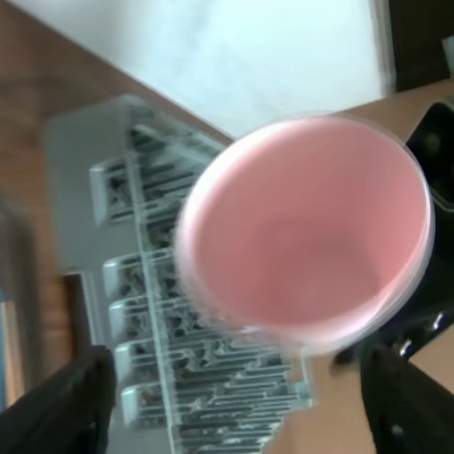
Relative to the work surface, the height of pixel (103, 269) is 5 cm.
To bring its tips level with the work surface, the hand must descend 28 cm.
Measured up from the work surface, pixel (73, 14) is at 4 cm.
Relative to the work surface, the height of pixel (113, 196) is 7 cm.
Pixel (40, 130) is 0 cm above the work surface.
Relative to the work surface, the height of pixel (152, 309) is 10 cm.
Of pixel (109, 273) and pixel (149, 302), pixel (109, 273) is lower.
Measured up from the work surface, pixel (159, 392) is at 9 cm.
